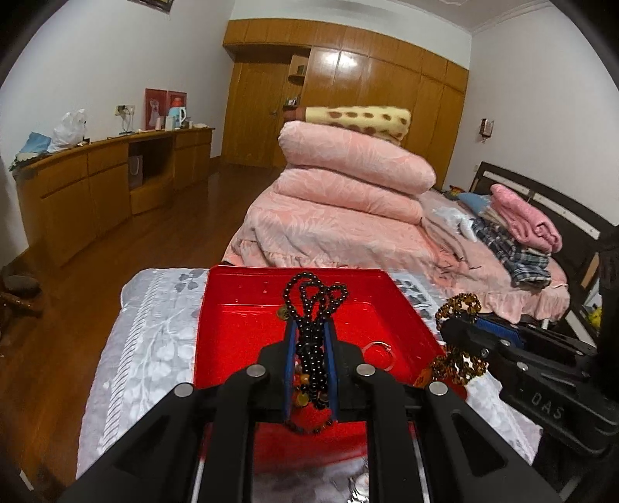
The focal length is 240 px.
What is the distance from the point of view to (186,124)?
1.798 metres

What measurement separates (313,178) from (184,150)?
1707 millimetres

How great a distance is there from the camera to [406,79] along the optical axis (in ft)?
7.584

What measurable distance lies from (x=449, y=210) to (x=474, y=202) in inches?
36.42

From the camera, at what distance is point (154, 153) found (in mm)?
1608

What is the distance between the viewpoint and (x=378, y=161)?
814 millimetres

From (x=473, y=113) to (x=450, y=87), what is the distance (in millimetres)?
545

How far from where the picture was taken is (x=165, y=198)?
1.705 m

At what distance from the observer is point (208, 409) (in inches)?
2.45

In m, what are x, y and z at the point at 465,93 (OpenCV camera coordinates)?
(2.298, -2.507, 2.228)

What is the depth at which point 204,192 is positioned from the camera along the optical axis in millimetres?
2122

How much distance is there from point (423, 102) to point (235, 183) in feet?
9.052

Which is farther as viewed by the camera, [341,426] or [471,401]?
[471,401]

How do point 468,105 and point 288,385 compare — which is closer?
point 288,385

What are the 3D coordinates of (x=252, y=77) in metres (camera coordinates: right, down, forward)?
(-0.903, -2.932, 2.829)

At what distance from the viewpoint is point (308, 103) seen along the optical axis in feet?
8.671

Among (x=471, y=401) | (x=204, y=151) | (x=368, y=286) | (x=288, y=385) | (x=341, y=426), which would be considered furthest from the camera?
(x=204, y=151)
